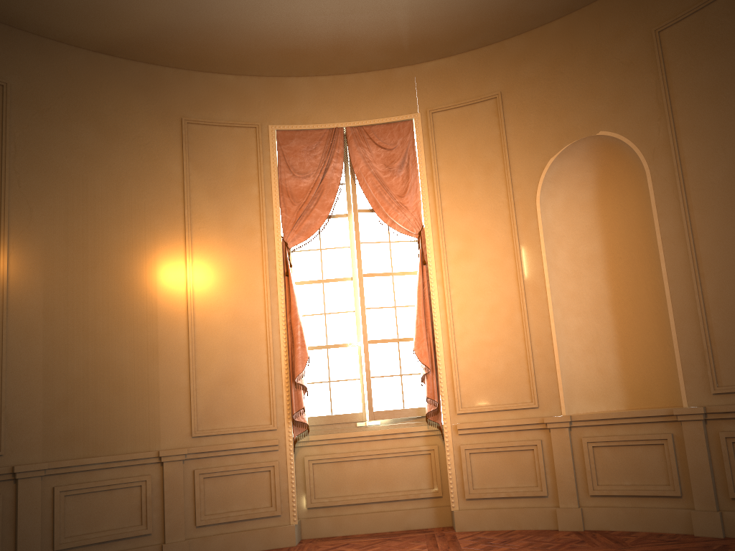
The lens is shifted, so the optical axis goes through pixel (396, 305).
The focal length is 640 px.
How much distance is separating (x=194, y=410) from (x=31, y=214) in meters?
1.97

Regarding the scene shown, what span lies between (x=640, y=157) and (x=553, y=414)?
215 centimetres

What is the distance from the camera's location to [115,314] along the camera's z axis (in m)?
5.13

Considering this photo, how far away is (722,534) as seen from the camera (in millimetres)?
4330

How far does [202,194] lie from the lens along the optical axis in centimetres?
565

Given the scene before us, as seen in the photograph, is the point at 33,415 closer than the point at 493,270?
Yes

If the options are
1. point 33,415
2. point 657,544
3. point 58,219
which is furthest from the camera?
point 58,219

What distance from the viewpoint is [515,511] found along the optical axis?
5212mm

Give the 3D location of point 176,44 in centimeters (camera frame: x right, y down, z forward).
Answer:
(-187, -222, 542)

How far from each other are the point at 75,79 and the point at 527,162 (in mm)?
3865

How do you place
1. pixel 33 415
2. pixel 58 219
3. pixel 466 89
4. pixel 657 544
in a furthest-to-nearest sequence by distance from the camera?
pixel 466 89, pixel 58 219, pixel 33 415, pixel 657 544

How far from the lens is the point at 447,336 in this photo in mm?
5608

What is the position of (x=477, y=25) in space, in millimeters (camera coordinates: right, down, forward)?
(700, -2421, 5513)

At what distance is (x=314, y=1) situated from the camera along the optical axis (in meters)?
5.00

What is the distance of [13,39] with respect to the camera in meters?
4.99

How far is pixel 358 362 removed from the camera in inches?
231

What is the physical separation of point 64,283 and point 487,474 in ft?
12.2

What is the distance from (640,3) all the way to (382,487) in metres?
4.55

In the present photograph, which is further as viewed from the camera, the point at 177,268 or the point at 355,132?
the point at 355,132

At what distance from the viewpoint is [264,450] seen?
17.7 feet

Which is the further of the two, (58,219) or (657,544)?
(58,219)

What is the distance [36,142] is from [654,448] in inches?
208

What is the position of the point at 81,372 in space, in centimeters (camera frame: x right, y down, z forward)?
(-243, 52, 490)
